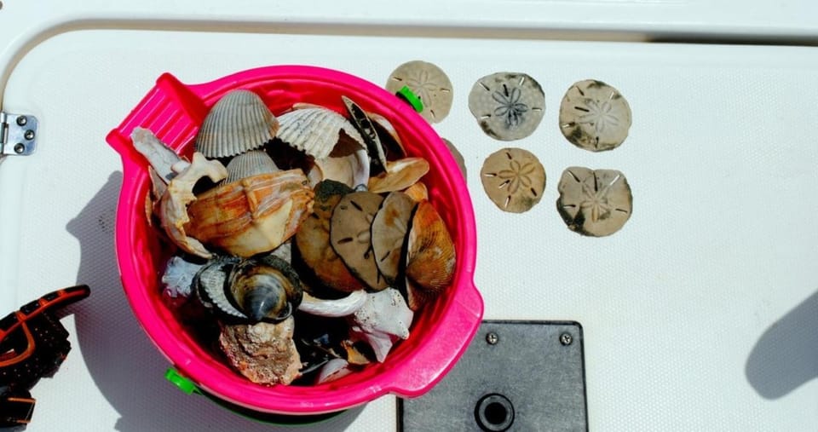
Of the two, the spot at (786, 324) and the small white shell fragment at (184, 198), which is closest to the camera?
The small white shell fragment at (184, 198)

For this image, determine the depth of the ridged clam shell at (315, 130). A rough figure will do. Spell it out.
Nine hundred two millimetres

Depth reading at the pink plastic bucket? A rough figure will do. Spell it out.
Nine hundred twenty millimetres

